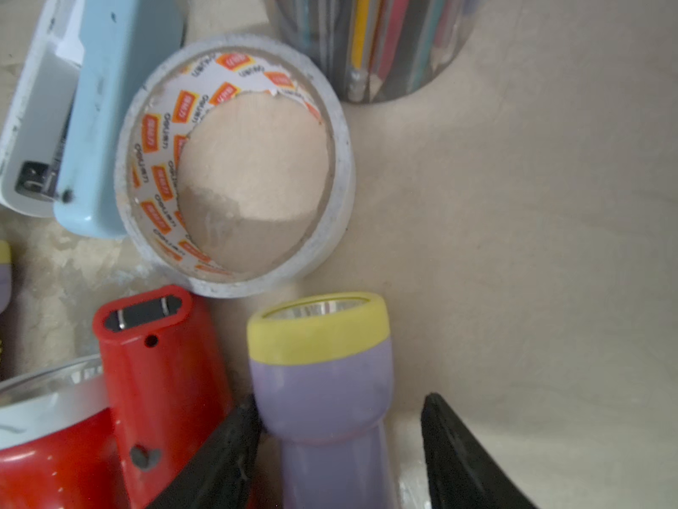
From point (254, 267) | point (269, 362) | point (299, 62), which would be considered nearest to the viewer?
point (269, 362)

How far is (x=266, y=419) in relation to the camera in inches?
3.23

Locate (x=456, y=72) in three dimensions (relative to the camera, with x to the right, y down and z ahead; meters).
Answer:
(0.048, -0.070, 0.117)

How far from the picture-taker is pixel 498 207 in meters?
0.112

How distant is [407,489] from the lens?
11.4cm

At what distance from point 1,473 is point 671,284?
9.11 inches

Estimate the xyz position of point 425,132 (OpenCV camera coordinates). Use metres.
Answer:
(0.036, -0.047, 0.118)

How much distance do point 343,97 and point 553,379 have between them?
131 mm

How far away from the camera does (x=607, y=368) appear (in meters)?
0.105

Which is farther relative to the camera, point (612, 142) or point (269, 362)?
point (612, 142)

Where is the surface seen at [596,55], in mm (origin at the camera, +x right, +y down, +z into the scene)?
(100, -72, 109)

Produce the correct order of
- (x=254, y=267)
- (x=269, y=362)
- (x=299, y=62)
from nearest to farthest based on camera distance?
(x=269, y=362) < (x=299, y=62) < (x=254, y=267)

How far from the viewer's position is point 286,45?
106 millimetres

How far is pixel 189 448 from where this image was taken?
93 mm

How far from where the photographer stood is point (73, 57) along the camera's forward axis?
115 millimetres

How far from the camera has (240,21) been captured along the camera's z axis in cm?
13.2

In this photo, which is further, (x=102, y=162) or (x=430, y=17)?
(x=102, y=162)

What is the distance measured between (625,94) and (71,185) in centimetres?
21.2

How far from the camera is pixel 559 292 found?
108 mm

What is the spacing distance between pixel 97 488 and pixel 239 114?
14.7 cm

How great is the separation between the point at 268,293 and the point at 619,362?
137 millimetres

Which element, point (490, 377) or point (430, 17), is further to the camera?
point (490, 377)

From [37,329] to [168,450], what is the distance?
0.358ft
